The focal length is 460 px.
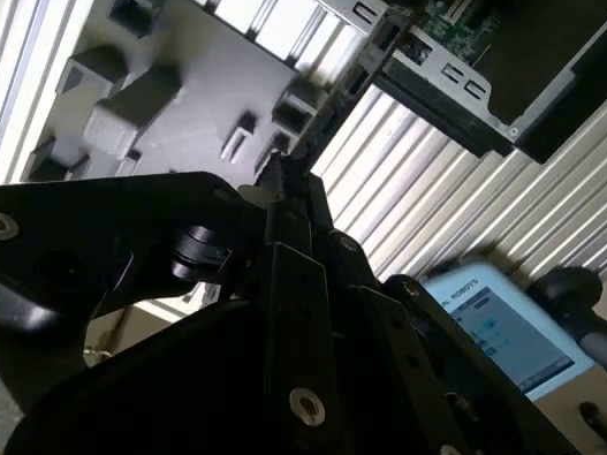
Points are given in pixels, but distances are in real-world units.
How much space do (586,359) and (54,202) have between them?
0.585 m

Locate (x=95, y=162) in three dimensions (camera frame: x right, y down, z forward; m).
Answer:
(-0.196, -0.061, 0.416)

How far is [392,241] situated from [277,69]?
210 mm

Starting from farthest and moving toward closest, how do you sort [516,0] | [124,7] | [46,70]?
[46,70] > [516,0] > [124,7]

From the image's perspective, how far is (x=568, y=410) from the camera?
6.084 ft

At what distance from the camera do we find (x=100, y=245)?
0.077 meters

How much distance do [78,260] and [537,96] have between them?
24.4cm

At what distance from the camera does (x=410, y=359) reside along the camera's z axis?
0.084 meters

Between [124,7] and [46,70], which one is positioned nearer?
[124,7]

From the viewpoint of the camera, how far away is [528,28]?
0.305 m

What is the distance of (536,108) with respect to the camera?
0.242 m

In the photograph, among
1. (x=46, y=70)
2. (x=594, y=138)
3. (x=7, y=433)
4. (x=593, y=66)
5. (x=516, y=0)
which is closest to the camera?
(x=7, y=433)

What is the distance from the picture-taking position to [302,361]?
0.233ft

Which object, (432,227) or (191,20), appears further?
(432,227)

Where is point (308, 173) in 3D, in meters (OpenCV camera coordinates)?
(0.001, -0.019, 0.156)

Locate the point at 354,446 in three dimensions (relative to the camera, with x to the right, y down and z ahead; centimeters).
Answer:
(0.7, 3.3, 7.0)

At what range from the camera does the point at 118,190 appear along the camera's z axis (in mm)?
91

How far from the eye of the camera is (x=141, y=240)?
8.9cm

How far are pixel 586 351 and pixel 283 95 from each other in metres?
0.391

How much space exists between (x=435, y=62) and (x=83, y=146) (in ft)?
1.070

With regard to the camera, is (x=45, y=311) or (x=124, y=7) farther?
(x=124, y=7)

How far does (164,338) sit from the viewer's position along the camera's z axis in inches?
2.89

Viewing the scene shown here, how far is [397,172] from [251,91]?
0.516 feet
